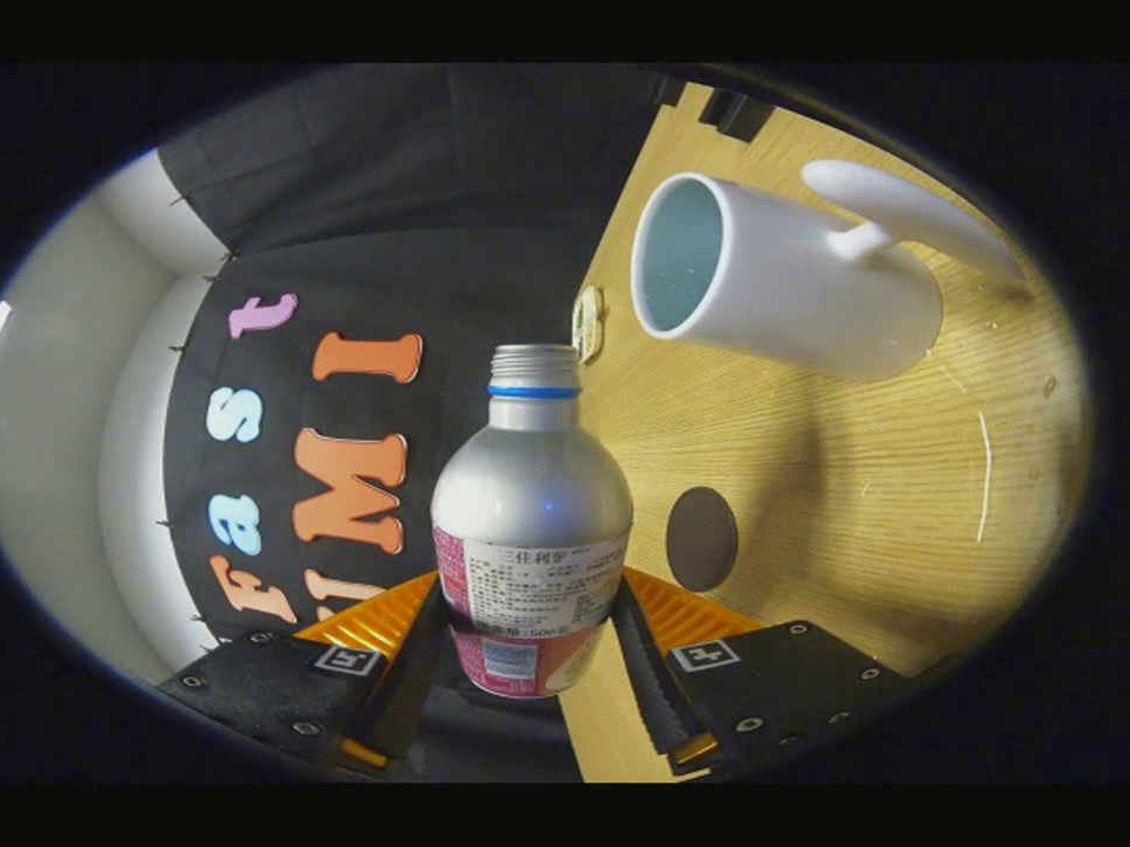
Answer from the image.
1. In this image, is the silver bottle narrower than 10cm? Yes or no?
Yes.
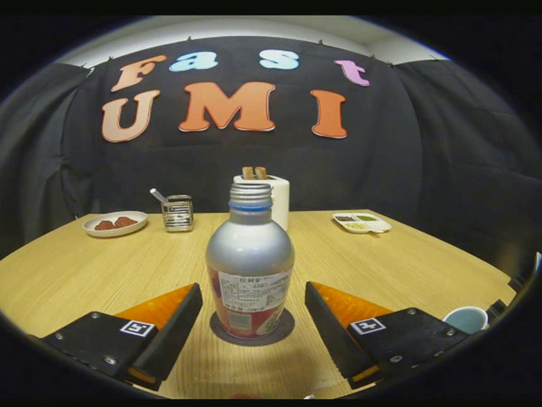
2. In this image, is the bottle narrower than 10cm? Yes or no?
Yes.
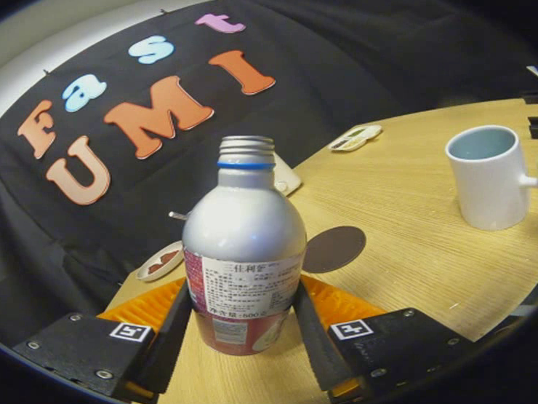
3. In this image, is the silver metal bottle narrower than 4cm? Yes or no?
No.
